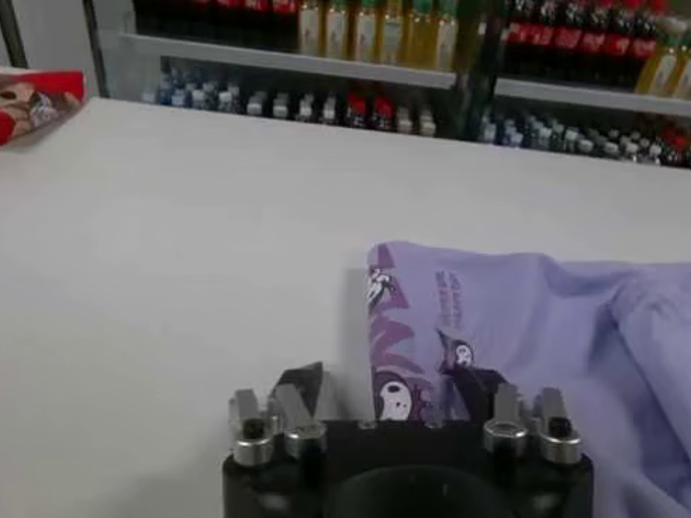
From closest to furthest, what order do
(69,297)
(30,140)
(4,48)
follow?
(69,297) → (30,140) → (4,48)

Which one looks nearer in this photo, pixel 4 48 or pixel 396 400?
pixel 396 400

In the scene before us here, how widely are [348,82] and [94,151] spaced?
3.671 feet

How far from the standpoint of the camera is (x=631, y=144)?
1.359 metres

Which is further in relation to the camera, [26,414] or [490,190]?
[490,190]

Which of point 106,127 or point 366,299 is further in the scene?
point 106,127

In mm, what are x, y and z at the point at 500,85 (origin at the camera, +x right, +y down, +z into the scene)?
(425, -474, 1244)

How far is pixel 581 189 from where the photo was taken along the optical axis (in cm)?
48.8

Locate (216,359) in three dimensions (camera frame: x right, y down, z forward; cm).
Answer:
(-6.8, 5.3, 24.7)

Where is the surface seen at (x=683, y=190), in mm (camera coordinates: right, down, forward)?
(391, -79, 511)

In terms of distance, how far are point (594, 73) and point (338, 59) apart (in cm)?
72.4

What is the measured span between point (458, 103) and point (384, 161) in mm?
853

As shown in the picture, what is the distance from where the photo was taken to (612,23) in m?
1.197

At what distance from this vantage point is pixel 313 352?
25.8 cm

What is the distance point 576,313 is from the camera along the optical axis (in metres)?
0.297

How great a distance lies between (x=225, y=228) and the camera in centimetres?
35.1

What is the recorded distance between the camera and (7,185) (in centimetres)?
36.5

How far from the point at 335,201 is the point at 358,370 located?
19.0cm

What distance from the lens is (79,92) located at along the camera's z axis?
0.530 meters

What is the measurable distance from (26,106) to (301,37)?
2.907ft

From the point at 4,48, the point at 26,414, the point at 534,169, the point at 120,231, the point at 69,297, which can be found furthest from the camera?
the point at 4,48

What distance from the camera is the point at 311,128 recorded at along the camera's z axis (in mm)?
545

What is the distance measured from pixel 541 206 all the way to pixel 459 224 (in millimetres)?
109
